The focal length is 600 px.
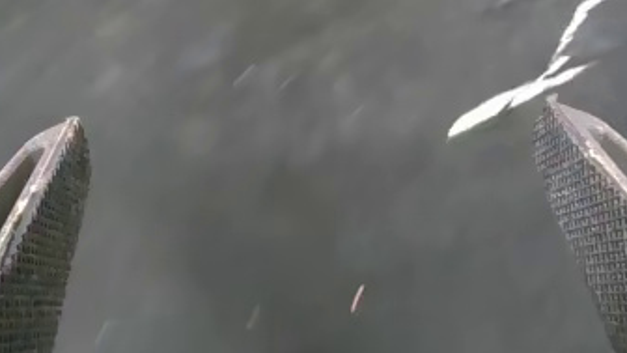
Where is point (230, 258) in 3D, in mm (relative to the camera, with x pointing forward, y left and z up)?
(323, 45, -44)

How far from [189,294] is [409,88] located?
0.170 m

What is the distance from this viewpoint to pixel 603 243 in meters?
0.102

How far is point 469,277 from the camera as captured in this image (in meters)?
0.344

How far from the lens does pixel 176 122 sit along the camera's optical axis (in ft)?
1.085

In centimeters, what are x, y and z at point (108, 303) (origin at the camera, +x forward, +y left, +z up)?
(31.0, 10.7, -6.6)

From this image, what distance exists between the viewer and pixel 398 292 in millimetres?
336

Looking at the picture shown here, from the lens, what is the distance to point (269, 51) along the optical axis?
1.134ft

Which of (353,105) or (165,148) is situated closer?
(165,148)

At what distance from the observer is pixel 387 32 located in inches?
14.12

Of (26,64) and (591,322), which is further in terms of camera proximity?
(591,322)

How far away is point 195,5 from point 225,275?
0.510 feet

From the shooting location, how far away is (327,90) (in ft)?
1.139

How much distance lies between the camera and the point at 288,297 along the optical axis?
0.326 m

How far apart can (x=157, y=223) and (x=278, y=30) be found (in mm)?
130

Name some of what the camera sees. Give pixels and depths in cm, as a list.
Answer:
- white tear (527,88): 36.8 cm

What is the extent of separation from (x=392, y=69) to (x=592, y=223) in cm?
26.1
